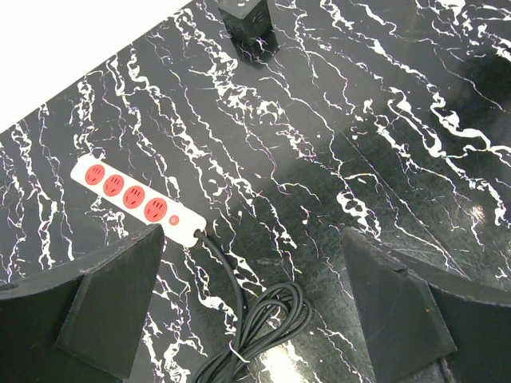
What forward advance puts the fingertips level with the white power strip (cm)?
18.9 cm
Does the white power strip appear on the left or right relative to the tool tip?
left
